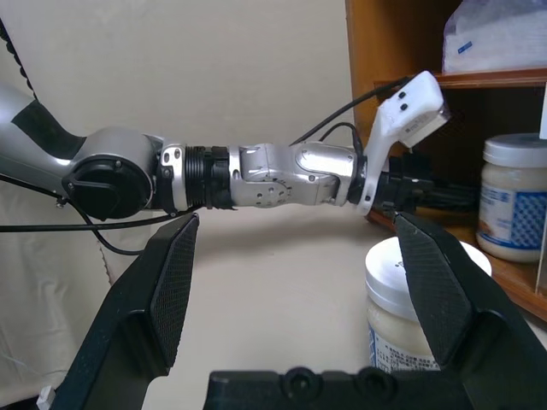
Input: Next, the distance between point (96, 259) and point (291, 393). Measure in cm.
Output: 104.2 cm
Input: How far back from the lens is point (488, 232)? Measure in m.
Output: 0.276 m
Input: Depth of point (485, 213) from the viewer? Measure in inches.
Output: 10.9 in
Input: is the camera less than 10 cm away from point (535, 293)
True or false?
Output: false
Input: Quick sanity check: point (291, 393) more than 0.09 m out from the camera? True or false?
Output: false
